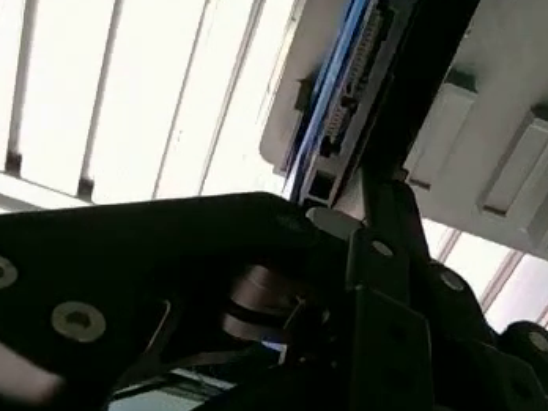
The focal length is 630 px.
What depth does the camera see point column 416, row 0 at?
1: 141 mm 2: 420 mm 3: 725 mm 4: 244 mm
1

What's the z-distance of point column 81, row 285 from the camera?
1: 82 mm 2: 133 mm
1

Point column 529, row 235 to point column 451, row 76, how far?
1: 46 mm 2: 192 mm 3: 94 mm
3

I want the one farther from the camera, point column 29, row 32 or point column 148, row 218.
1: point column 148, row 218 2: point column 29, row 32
2

